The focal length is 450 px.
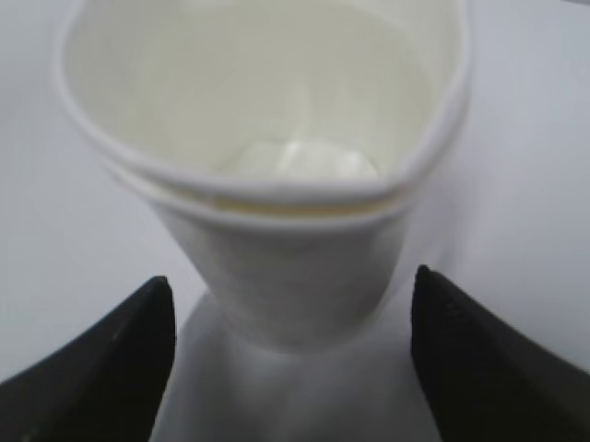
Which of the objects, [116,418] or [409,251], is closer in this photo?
[116,418]

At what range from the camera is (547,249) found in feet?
0.47

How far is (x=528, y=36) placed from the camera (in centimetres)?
21.3

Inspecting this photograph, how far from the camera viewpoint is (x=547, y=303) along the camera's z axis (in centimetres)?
13.2

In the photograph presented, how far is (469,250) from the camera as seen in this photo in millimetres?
145

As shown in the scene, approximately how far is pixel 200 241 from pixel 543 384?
10.8 centimetres

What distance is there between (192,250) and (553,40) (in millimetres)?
187

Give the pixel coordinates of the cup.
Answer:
(276,211)

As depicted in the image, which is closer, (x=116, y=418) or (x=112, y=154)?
(x=116, y=418)

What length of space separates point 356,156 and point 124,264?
91 mm

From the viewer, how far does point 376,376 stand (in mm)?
123

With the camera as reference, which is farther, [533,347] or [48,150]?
[48,150]

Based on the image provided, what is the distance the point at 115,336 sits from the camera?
8.6 cm

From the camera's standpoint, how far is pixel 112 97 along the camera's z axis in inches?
8.17

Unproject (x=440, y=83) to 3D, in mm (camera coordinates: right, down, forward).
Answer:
(62, -52, 196)

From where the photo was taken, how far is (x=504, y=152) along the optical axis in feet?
0.56

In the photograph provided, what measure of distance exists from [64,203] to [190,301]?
0.224ft

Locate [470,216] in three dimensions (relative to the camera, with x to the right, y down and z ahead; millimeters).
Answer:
(58, 4, 153)
